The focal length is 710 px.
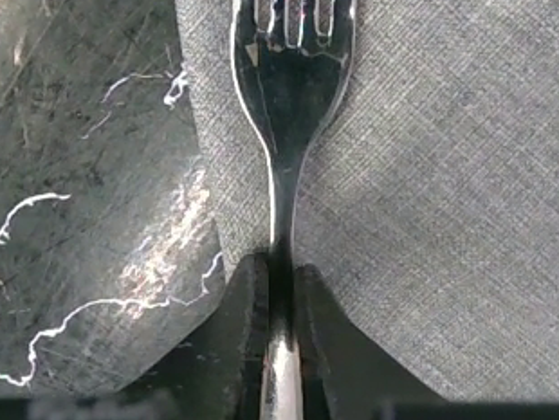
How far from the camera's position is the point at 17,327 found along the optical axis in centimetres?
16.5

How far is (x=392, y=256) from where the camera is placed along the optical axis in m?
0.15

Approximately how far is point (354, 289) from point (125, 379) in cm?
5.9

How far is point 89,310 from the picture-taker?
6.38 inches

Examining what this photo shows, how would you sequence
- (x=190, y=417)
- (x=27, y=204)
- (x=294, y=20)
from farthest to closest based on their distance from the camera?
(x=27, y=204) → (x=294, y=20) → (x=190, y=417)

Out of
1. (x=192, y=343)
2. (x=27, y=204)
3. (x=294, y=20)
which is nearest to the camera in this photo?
(x=192, y=343)

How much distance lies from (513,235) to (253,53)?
0.218 feet

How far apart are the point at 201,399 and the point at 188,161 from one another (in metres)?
0.08

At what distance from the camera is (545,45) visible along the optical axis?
133 millimetres

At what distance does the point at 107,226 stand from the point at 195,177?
0.075 feet

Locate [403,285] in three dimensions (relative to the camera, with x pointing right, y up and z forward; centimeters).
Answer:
(2.7, -1.6, 15.4)

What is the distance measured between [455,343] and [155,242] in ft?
0.23

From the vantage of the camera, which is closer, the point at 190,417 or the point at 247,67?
the point at 190,417

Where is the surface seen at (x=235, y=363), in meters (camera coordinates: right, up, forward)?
(-0.006, -0.020, 0.091)

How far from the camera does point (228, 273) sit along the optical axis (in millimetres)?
152

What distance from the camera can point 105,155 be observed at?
0.486 feet

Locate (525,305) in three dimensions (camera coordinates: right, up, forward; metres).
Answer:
(0.054, -0.021, 0.154)

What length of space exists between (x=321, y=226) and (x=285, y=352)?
0.090 ft

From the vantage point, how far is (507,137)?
14.0cm

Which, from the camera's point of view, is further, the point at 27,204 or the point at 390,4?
the point at 27,204

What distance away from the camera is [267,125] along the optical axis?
134 millimetres

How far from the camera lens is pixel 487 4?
0.13 metres

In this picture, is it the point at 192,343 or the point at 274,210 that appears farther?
the point at 274,210
